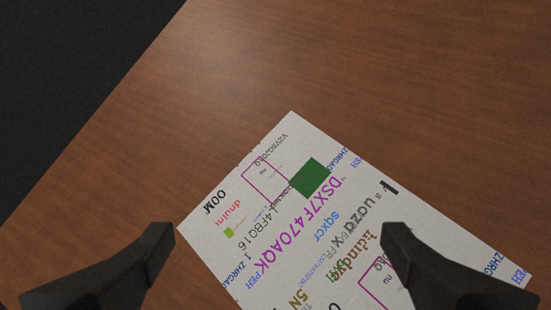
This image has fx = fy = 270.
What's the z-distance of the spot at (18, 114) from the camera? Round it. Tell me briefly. About 1.84 m.
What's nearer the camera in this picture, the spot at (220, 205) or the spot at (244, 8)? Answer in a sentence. The spot at (220, 205) is the nearer one.
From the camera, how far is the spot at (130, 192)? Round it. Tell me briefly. 0.37 m or so.
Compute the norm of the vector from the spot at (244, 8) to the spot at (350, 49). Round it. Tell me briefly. Straight line: 0.21 m.
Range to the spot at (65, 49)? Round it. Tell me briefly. Somewhere near 2.05 m.
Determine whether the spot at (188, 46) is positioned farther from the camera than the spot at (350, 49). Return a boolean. True
